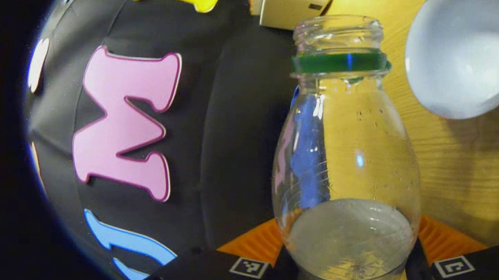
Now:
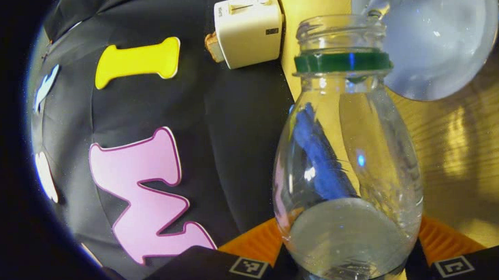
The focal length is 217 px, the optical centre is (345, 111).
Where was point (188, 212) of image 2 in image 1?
[160, 142]
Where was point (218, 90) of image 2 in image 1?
[241, 39]
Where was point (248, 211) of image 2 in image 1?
[217, 158]
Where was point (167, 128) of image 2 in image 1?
[178, 56]
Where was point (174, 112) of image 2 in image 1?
[192, 44]
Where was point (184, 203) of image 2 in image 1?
[160, 132]
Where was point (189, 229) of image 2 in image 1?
[152, 159]
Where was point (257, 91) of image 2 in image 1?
[277, 54]
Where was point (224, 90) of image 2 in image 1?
[246, 42]
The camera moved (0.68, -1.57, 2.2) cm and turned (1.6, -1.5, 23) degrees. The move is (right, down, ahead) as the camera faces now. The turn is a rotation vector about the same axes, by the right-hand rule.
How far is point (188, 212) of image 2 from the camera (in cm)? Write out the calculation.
In image 1: (160, 142)
Lens distortion: too large to triangulate
Depth by eye ≈ 31.8 cm
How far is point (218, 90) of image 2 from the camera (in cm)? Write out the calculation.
In image 1: (241, 39)
Lens distortion: too large to triangulate
Depth by eye ≈ 48.4 cm
